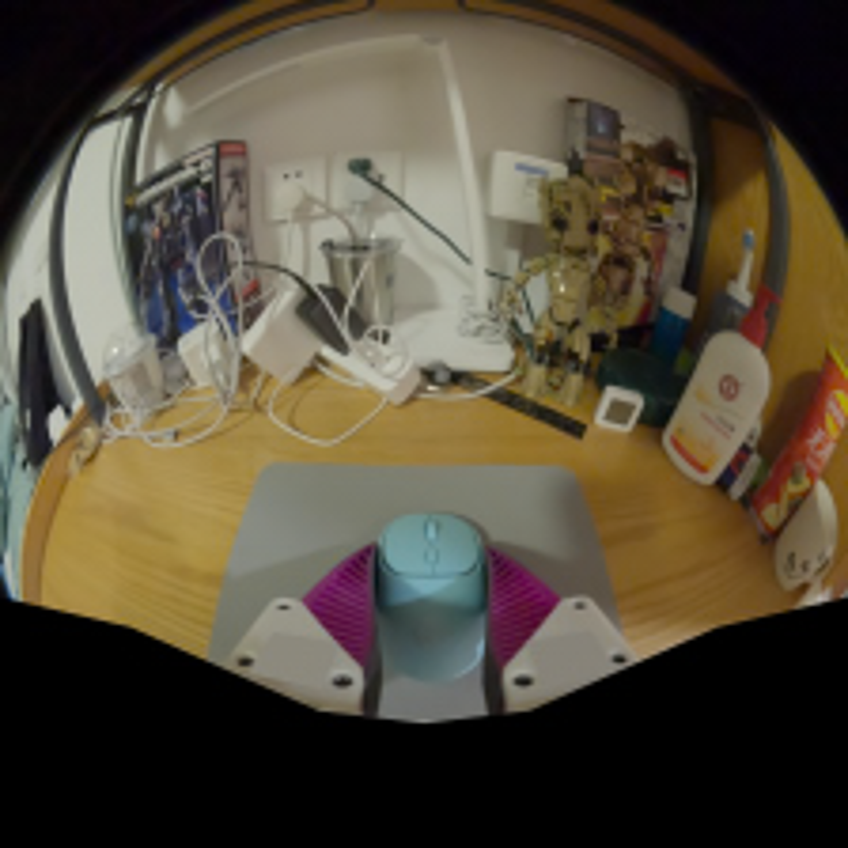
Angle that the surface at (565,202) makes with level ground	88°
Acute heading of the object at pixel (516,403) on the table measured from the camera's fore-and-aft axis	56°
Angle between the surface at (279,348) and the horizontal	89°
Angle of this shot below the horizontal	42°
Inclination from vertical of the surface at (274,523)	89°
